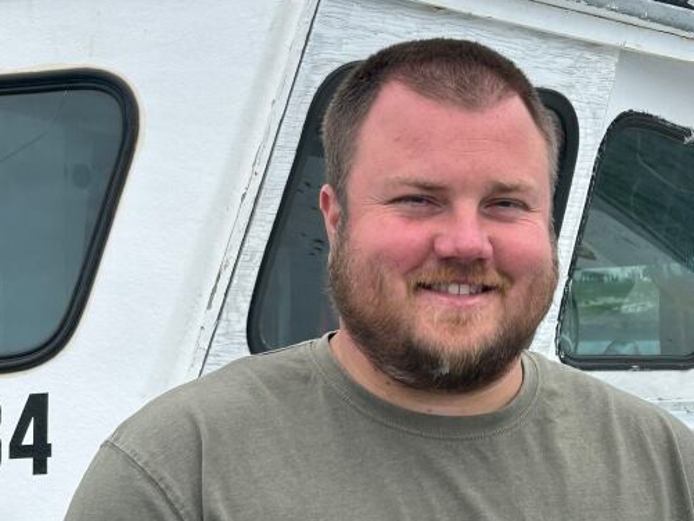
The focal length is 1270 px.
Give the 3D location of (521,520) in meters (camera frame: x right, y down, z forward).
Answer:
(0.20, 0.30, 1.47)

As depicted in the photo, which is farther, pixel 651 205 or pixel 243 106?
pixel 651 205

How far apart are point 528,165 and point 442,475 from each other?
15.6 inches

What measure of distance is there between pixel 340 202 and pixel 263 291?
1.17 metres

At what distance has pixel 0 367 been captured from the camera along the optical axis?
8.99 ft

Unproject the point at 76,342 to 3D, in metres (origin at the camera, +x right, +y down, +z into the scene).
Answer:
(-0.58, 0.18, 2.73)

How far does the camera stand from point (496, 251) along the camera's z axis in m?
1.52

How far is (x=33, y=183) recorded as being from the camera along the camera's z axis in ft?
9.26

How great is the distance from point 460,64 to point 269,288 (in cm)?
129

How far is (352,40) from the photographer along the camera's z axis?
280 centimetres

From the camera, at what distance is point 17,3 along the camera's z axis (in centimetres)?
282

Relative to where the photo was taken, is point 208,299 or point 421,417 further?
point 208,299

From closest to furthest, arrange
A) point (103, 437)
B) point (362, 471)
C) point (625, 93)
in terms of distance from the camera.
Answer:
point (362, 471)
point (103, 437)
point (625, 93)

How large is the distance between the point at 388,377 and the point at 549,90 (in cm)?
169

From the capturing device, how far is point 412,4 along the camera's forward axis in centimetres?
284

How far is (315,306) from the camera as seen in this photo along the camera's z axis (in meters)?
2.85

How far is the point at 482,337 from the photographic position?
150 cm

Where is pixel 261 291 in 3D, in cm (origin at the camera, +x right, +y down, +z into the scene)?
(-19, 7, 275)

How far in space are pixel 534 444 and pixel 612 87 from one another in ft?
5.93

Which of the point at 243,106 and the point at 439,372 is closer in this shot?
the point at 439,372

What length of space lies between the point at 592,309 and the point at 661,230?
322 mm

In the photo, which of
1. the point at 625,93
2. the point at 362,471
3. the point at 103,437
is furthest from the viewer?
the point at 625,93

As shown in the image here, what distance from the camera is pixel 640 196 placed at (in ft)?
11.1
